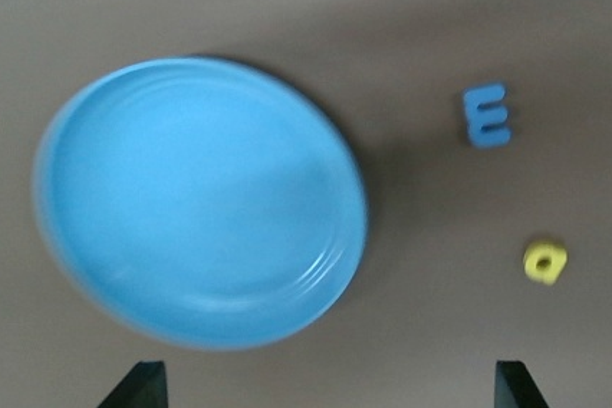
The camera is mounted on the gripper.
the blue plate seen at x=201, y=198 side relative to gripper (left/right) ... Left
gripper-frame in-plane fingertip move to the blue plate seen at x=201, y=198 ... 9.6 centimeters left and 2.2 centimeters up
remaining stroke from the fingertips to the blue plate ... 19.3 centimeters
